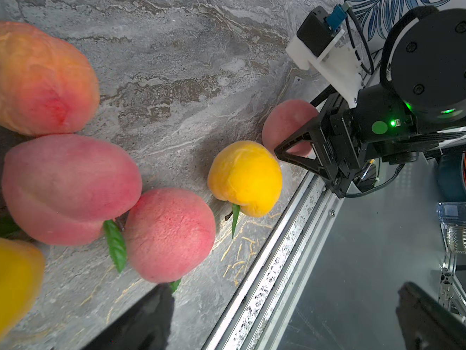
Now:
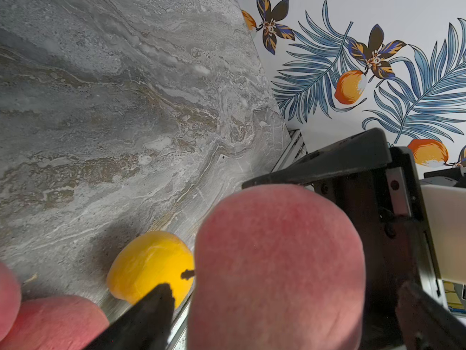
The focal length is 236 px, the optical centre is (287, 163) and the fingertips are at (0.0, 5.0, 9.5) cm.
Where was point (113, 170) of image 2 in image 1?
[198, 90]
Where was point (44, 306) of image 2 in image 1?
[160, 190]
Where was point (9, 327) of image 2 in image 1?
[136, 199]
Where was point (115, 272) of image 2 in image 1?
[212, 172]
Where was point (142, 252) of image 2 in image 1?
[231, 155]
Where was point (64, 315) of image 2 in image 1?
[175, 197]
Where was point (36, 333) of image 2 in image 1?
[156, 206]
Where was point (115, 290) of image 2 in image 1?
[214, 189]
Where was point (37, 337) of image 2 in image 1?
[157, 209]
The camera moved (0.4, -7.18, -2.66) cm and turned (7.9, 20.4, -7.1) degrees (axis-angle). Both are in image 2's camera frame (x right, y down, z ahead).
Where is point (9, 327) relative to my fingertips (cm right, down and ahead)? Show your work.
In image 1: (136, 199)
Lens distortion: small
Without the rotation = (136, 199) rotated by (-7.9, -20.4, 7.1) degrees = (-44, 221)
Shift in y = 221 - 327 = -106 px
Pixels from centre = 221 - 163 = 58 px
Depth = (focal length * move down - pixels from centre * move ahead) / shift = (236 * (-7.18) - 58 * (-2.66)) / (-106) = (-1694.48 - (-154.28)) / (-106) = -1540.2 / (-106) = 14.5 cm
Right of the camera ≈ -17.1 cm
Down from the camera ≈ 9.5 cm
Offset = (right, down, depth) - fingertips = (-17.1, 9.5, 14.5) - (0.0, 5.0, 9.5) = (-17.1, 4.5, 5.0) cm
Would closing now pinch that exact spot? no
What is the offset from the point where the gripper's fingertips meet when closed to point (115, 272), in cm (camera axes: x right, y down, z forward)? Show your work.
In image 1: (212, 172)
Lens distortion: small, but non-square pixels can throw off triangulation
Estimated depth ≈ 22.6 cm
Right of the camera ≈ -16.5 cm
Down from the camera ≈ 9.7 cm
Offset = (right, down, depth) - fingertips = (-16.5, 9.7, 22.6) - (0.0, 5.0, 9.5) = (-16.5, 4.7, 13.1) cm
Would closing now pinch that exact spot? no
